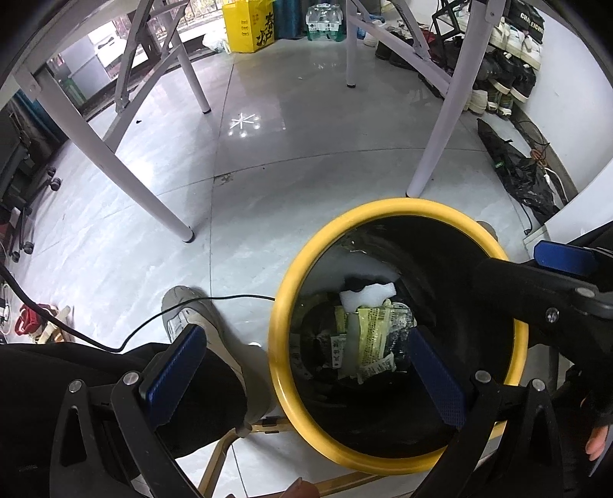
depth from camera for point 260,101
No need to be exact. About 62 cm.
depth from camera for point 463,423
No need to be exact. About 5 cm.
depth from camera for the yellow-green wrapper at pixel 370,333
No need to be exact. About 34 cm.
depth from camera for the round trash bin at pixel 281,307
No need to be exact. About 17 cm.
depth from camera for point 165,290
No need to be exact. About 44 cm.
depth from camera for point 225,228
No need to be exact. About 47 cm.
